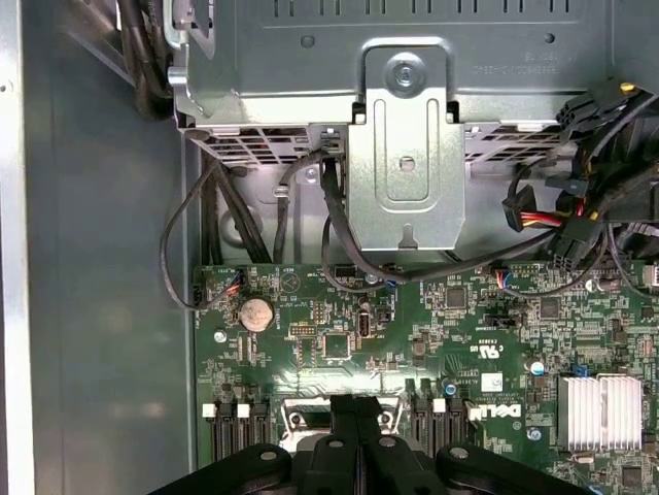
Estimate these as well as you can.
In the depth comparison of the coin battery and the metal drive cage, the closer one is the metal drive cage.
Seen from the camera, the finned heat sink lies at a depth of 9.5 in.
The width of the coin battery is 0.8 in.
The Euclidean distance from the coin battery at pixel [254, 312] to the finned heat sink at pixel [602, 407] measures 8.6 in.
